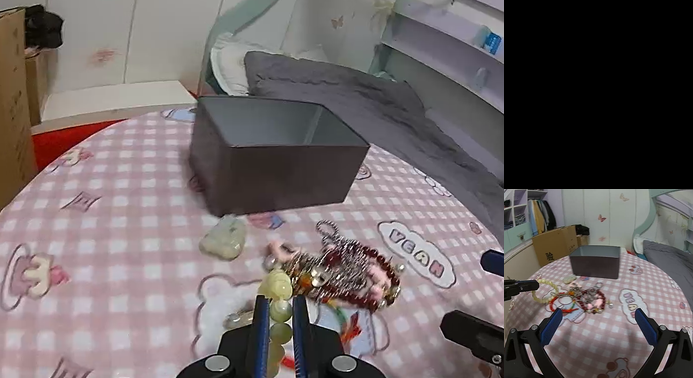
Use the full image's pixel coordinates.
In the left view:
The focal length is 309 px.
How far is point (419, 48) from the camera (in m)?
1.52
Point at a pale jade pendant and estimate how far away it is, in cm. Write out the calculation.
Pixel: (224, 239)
Edge pixels: (208, 230), (245, 243)
Span in pixels = sqrt((245 - 208)**2 + (243 - 230)**2) = 39 px
Physical span ~ 2.9 cm
Depth = focal length * physical span / span in pixels = 309 * 2.9 / 39 = 23.0 cm
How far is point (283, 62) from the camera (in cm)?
120.9
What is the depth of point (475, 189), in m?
0.97
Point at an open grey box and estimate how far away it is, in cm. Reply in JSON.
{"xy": [274, 160], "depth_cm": 22.5}
